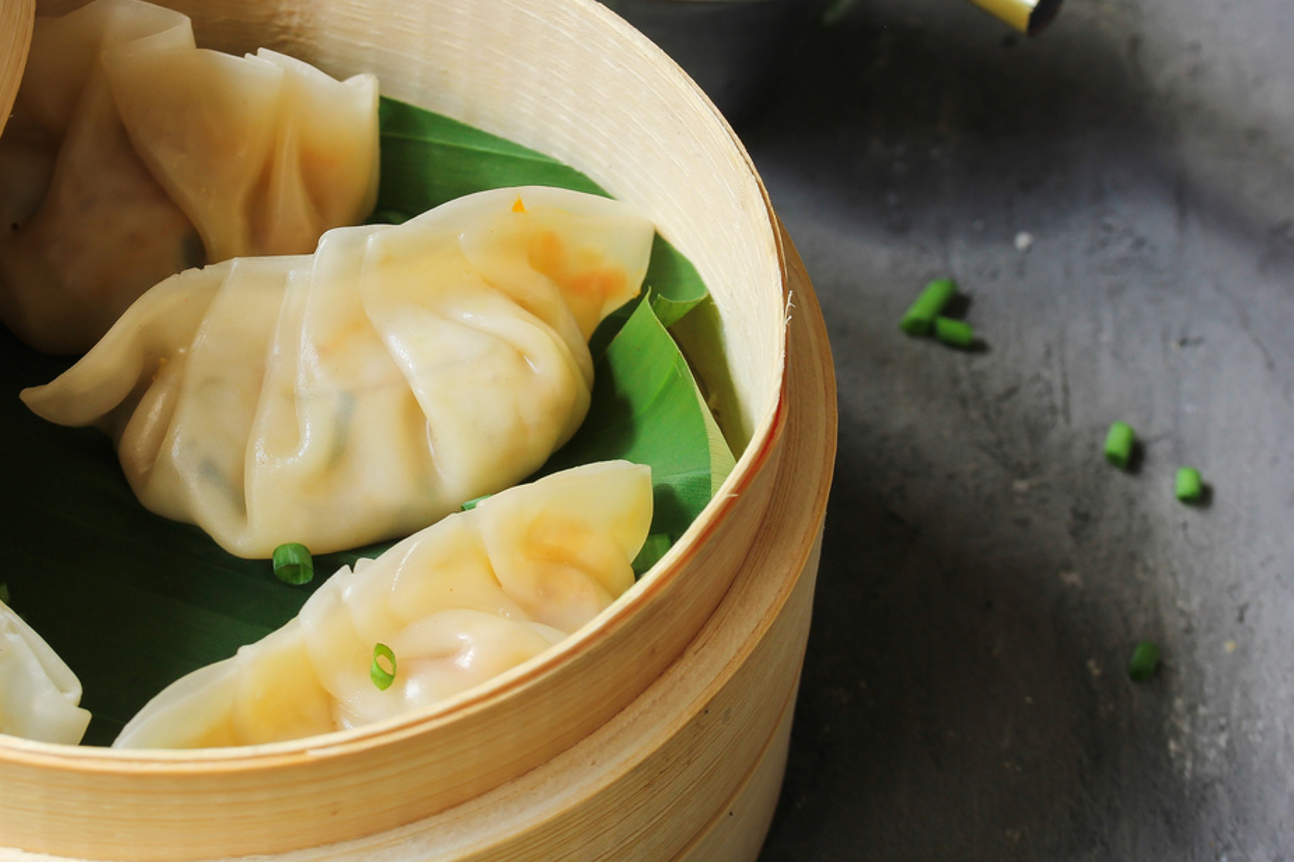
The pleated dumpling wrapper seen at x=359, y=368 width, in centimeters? About 4.1 centimeters, judging by the image.
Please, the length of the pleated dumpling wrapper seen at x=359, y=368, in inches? Around 3.3 inches, longest side.
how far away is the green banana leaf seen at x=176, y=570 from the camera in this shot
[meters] 0.264 meters or so.
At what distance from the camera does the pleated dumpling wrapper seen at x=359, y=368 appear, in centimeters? It's 26.7 centimeters away.
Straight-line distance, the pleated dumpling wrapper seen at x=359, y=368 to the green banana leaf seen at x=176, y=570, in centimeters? Around 3.6 centimeters.
